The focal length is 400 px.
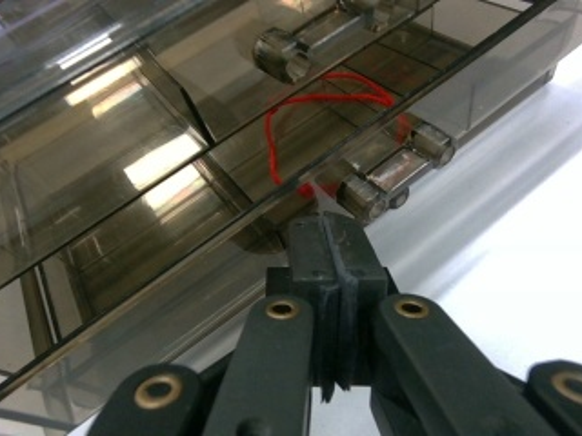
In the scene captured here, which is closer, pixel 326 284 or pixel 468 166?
pixel 326 284

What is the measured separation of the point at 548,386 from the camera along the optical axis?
5.4 cm

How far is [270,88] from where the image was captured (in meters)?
0.101

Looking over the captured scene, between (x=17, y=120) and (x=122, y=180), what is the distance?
2.5 centimetres

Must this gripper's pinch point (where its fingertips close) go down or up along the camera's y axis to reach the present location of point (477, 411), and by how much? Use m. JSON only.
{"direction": "down", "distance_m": 0.016}

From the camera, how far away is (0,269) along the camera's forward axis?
0.294ft

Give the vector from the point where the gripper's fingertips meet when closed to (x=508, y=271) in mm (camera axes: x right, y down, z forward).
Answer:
(67, 11, 24)

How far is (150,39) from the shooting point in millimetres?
78

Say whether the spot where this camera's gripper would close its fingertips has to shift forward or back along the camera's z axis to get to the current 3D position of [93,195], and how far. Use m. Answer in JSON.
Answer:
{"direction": "back", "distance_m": 0.021}

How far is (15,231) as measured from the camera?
8.6 centimetres

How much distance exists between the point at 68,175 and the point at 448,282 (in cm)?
12.3

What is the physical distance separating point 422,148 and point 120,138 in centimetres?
7.5

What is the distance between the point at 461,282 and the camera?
140mm

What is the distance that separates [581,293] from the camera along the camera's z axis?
0.421ft

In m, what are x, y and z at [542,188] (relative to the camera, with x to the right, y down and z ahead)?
(0.098, -0.012, 0.154)

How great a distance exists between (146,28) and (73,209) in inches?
1.74

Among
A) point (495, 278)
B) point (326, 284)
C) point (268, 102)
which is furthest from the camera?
point (495, 278)

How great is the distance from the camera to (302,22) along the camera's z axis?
0.305 ft

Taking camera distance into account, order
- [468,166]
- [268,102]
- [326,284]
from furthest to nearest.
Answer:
1. [468,166]
2. [268,102]
3. [326,284]

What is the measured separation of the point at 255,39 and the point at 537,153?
133 mm

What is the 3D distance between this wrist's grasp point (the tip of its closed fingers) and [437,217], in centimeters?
6.6

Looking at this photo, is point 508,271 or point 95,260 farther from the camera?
point 95,260

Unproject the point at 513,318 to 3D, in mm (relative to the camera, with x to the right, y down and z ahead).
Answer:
(73, 33, 128)

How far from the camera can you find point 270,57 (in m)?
0.089

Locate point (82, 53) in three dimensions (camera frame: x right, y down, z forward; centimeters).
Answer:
(-4.0, -3.2, 7.6)

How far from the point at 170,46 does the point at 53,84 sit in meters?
0.024
